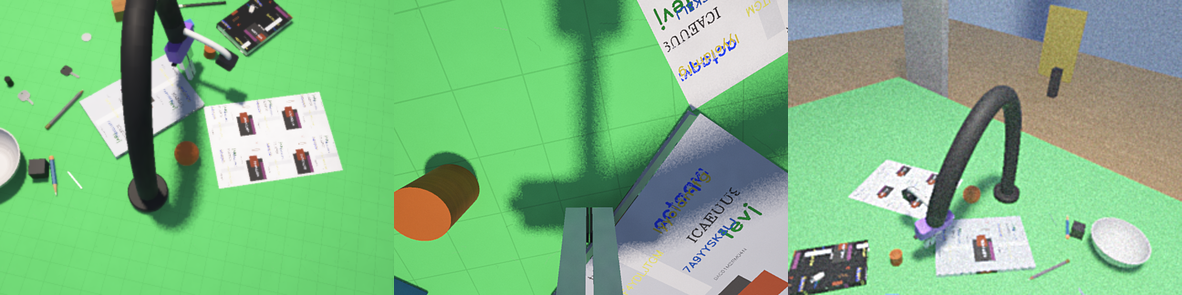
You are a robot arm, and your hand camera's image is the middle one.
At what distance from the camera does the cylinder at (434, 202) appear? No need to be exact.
10cm
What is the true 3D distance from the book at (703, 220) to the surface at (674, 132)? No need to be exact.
6cm
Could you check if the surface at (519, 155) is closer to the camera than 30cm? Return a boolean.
true
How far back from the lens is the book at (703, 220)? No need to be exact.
13cm
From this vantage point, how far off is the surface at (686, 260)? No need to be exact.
14cm
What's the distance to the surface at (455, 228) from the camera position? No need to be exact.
14cm
